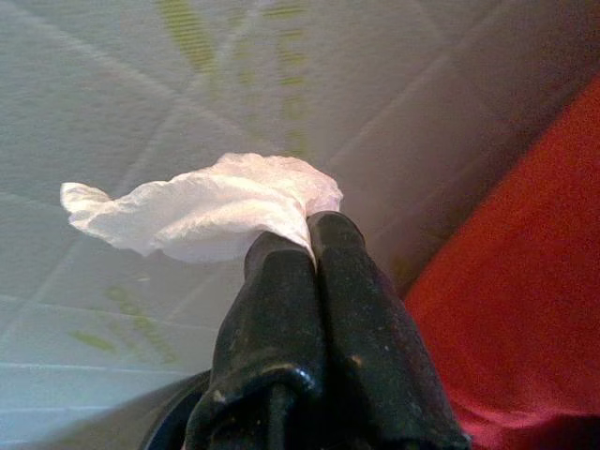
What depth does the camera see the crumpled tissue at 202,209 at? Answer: about 9.4cm
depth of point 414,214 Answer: about 32.0cm
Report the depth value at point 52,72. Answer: about 16.6cm
